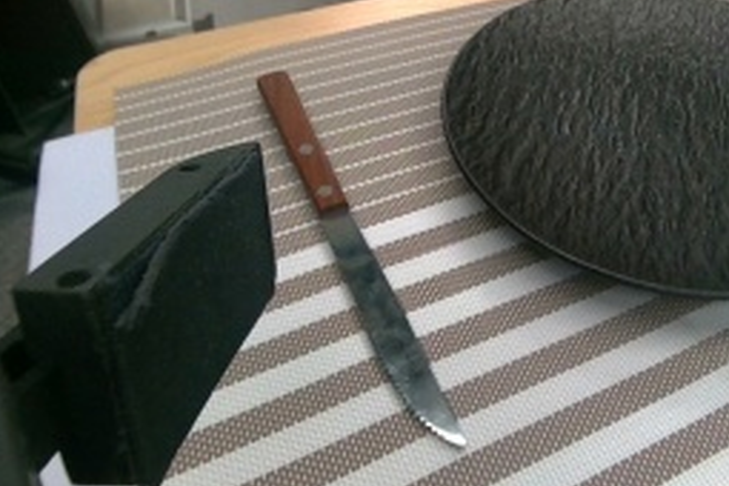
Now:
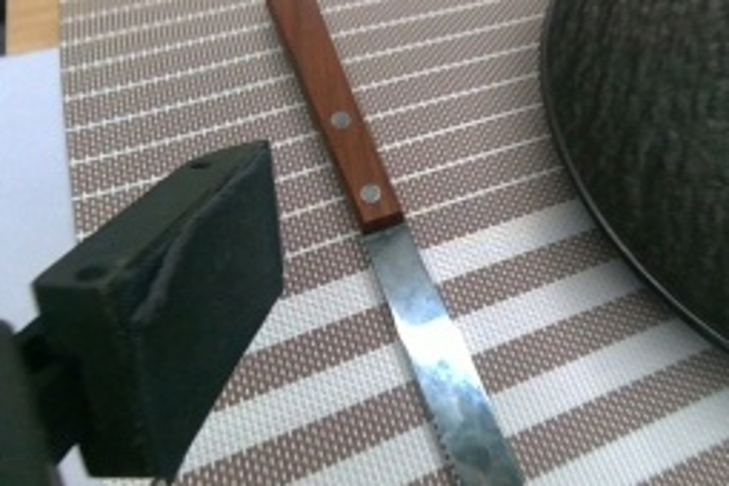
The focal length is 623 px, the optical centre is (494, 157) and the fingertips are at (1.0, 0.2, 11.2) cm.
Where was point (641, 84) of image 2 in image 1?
[519, 113]
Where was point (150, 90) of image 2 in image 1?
[176, 146]
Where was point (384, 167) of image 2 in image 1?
[337, 179]
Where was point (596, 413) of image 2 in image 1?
[483, 320]
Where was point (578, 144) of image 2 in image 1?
[466, 147]
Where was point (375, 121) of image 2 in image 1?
[333, 154]
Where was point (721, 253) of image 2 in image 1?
[571, 209]
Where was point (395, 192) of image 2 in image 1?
[344, 193]
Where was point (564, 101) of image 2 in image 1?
[458, 122]
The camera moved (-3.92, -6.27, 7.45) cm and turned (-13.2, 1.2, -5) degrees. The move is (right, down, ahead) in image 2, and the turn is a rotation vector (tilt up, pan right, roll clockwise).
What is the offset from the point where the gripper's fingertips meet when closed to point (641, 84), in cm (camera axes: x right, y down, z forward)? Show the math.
Same point in image 1: (519, 113)
Lens distortion: small
Without the rotation = (519, 113) rotated by (13.2, -1.2, 5) degrees = (517, -34)
Disparity in x = 517 - 641 = -124 px
Pixels from centre = 517 - 494 = 23 px
Depth = (focal length * move right - pixels from centre * move ahead) / disparity = (623 * (-3.92) - 23 * 7.45) / (-124) = (-2442.16 - 171.35) / (-124) = -2613.51 / (-124) = 21.1 cm
Right of the camera = (x - centre x) * depth / focal length = (641 - 494) * 21.1 / 623 = 5.0 cm
Down from the camera = (y - centre y) * depth / focal length = (84 - 157) * 21.1 / 623 = -2.5 cm
Offset = (right, down, depth) - fingertips = (5.0, -2.5, 21.1) - (1.0, 0.2, 11.2) = (4.0, -2.7, 9.9) cm
Would closing now pinch that exact spot? no
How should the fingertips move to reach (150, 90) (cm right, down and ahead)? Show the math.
Same point in image 1: (176, 146)
Lens distortion: small
Without the rotation = (176, 146) rotated by (13.2, -1.2, 5) degrees = (156, -32)
Disparity in y = -32 - 90 = -122 px
Pixels from centre = -32 - 157 = -189 px
Depth = (focal length * move down - pixels from centre * move ahead) / disparity = (623 * (-6.27) - (-189) * 7.45) / (-122) = (-3906.21 - (-1408.05)) / (-122) = -2498.16 / (-122) = 20.5 cm
Right of the camera = (x - centre x) * depth / focal length = (150 - 494) * 20.5 / 623 = -11.3 cm
Down from the camera = (y - centre y) * depth / focal length = (90 - 157) * 20.5 / 623 = -2.2 cm
Offset = (right, down, depth) - fingertips = (-11.3, -2.2, 20.5) - (1.0, 0.2, 11.2) = (-12.3, -2.4, 9.3) cm
Would closing now pinch that exact spot? no
